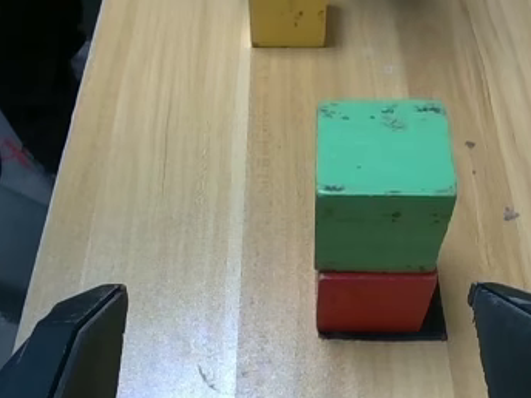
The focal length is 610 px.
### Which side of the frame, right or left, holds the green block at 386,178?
Right

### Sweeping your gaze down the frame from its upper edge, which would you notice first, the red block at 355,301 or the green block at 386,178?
The green block

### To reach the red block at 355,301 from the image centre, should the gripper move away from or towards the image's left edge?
Away from

